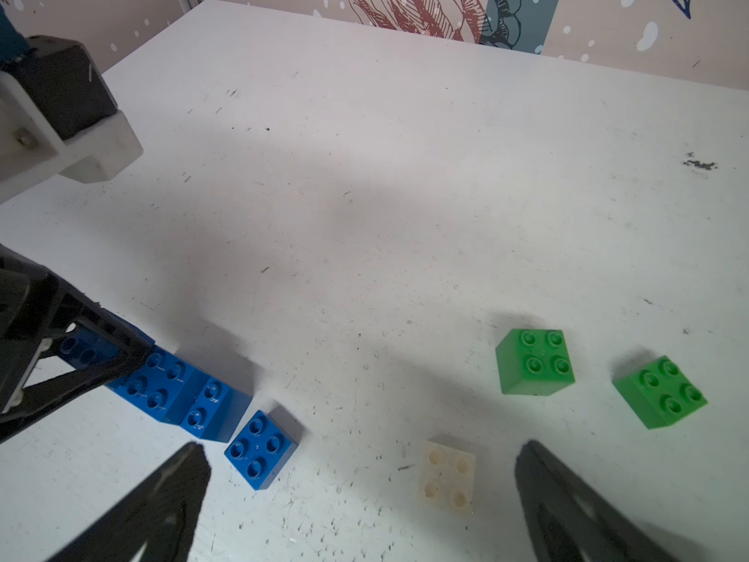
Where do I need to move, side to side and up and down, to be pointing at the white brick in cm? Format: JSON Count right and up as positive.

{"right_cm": 5.0, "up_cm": -9.3}

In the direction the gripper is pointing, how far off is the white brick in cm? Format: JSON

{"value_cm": 5.4}

